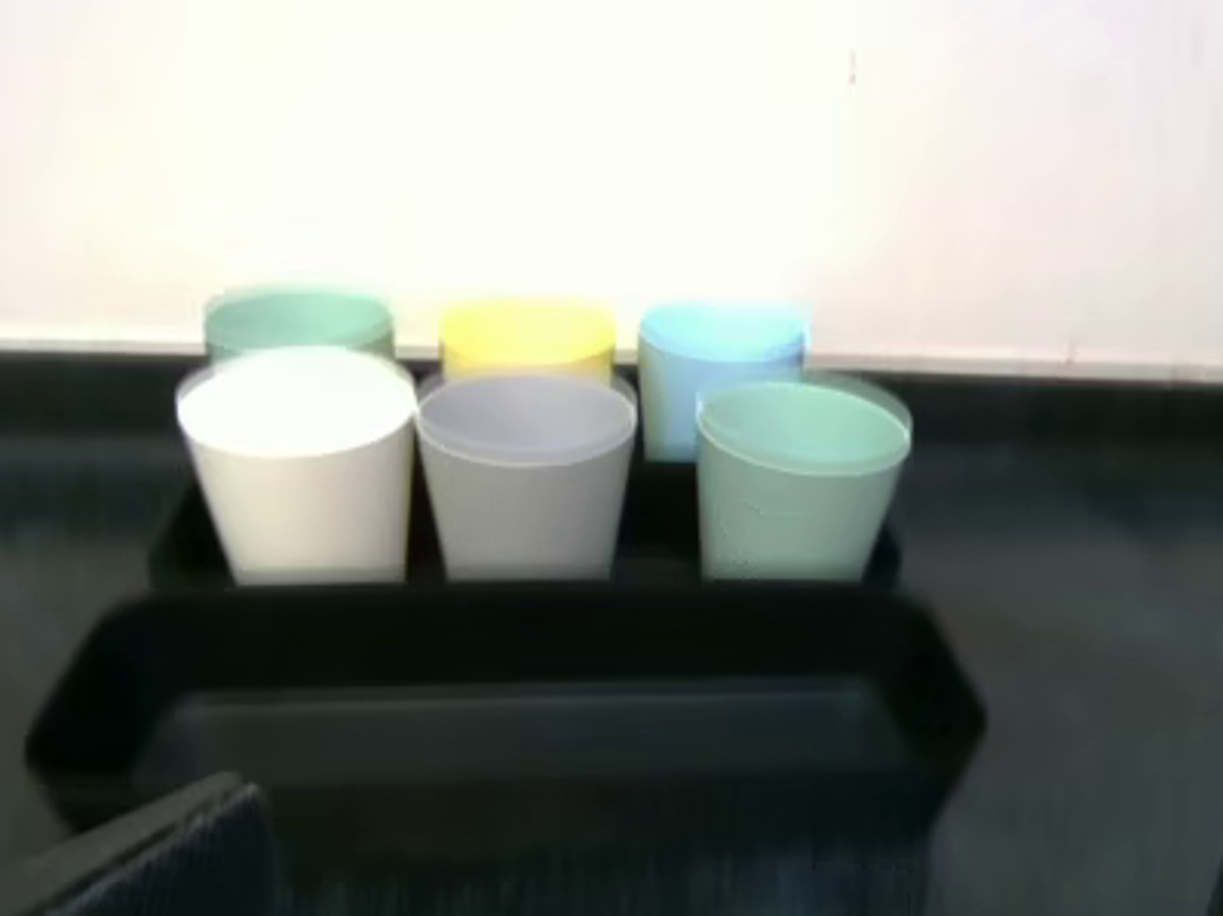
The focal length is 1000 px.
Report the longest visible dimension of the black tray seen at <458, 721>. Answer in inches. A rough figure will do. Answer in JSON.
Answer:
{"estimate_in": 10}
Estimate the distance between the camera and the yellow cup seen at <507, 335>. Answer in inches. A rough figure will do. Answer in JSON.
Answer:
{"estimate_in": 16}
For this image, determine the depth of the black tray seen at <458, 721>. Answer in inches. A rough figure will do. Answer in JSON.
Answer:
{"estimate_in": 13}
